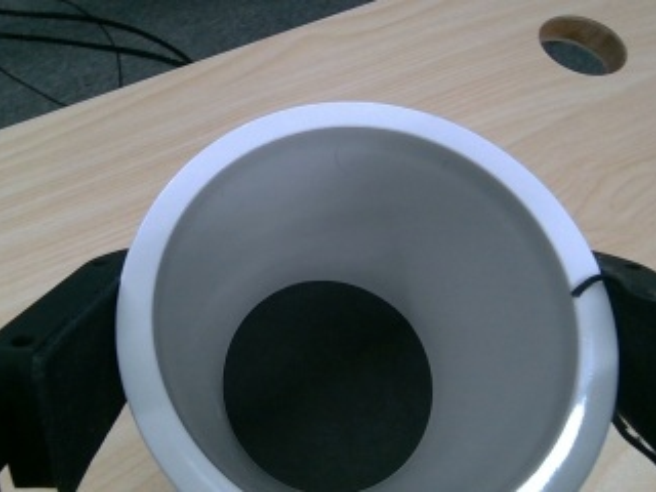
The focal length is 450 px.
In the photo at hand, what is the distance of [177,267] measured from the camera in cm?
8.9

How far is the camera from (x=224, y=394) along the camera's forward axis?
0.418 ft

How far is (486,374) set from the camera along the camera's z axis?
0.102 metres

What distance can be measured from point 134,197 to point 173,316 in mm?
123

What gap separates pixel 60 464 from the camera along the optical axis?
0.209ft

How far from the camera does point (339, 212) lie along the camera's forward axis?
0.383 feet

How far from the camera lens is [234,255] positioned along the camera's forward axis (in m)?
0.111

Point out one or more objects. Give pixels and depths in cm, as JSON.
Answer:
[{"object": "cup", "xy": [363, 206], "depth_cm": 11.4}]

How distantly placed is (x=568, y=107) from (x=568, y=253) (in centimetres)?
18.6

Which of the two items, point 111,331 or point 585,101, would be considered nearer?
point 111,331

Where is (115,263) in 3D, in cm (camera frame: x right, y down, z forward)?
(-4.0, 0.3, 8.3)

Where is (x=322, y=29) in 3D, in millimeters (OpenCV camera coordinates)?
(-3, -123, 252)

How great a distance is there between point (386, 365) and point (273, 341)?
3.5cm

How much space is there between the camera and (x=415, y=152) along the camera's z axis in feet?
0.318

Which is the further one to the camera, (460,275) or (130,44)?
(130,44)

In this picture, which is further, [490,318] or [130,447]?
[130,447]

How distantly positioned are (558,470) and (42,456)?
78 mm

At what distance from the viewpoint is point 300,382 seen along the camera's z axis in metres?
0.130
